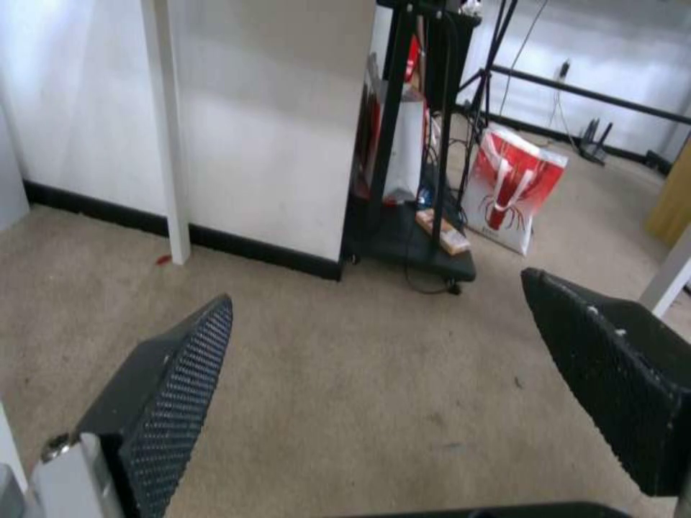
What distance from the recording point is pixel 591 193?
201.6 cm

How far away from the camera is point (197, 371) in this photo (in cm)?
9.3

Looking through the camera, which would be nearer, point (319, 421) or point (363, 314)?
point (319, 421)

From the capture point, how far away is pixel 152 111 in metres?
0.84

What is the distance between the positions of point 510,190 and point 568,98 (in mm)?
1876

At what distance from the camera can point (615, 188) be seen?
2178mm

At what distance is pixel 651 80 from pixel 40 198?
3.50 metres

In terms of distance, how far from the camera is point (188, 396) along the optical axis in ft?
0.29

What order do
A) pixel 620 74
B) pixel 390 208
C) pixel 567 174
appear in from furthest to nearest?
pixel 620 74, pixel 567 174, pixel 390 208

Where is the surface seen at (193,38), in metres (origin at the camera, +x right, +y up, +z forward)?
(-0.333, 0.378, 0.762)

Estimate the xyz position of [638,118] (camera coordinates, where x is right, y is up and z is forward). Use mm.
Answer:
(2188, 842, 2600)

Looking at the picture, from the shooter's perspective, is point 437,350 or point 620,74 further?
point 620,74

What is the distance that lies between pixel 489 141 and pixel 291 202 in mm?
776

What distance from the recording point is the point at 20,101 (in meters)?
0.85

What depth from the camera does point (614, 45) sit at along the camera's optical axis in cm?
242.5

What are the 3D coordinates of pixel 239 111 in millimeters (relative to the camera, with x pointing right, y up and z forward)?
(-251, 276, 824)

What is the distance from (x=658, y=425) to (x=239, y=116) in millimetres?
872

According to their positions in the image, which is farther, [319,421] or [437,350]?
[437,350]

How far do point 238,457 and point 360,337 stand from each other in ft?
1.18

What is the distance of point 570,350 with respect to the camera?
0.299 ft

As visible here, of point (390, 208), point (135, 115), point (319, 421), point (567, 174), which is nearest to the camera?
point (319, 421)

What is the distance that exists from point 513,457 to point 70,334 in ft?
3.06

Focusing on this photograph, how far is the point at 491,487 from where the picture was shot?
2.185 ft
